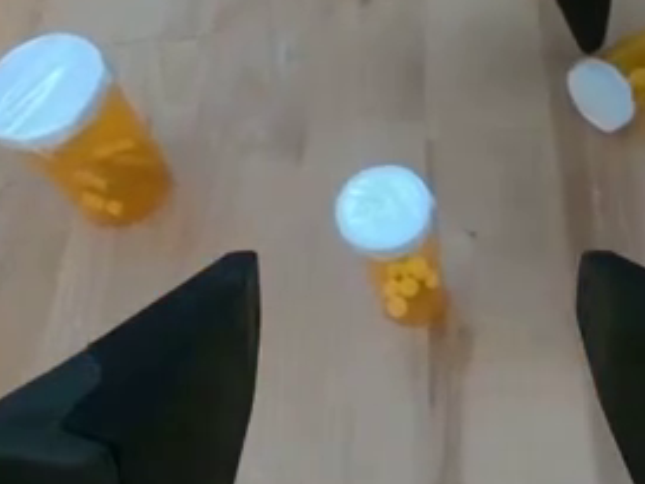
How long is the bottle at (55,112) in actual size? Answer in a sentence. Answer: I'd guess 77 mm.
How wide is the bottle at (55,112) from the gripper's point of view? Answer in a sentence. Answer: My estimate is 37 mm.
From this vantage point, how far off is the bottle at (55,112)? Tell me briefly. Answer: Roughly 244 mm from the viewpoint.
